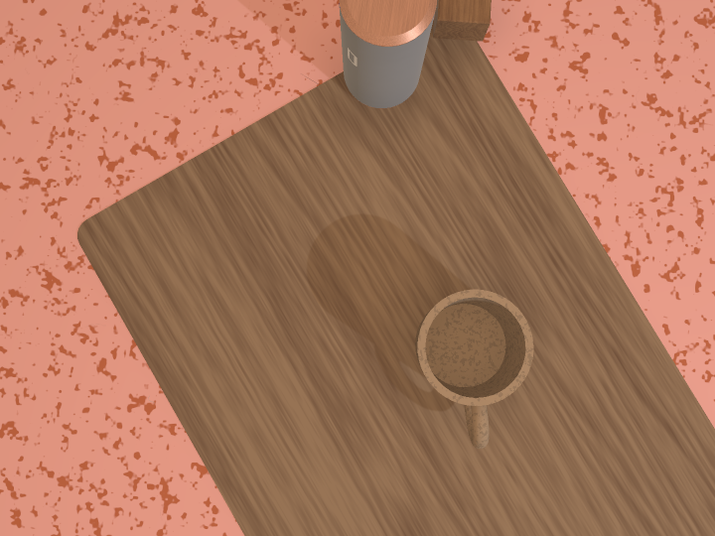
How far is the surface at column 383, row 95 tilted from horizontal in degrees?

90 deg

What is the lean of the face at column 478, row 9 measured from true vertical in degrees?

90 deg

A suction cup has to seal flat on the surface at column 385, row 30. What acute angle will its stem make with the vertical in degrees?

0 deg

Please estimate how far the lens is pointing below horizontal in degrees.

86 deg

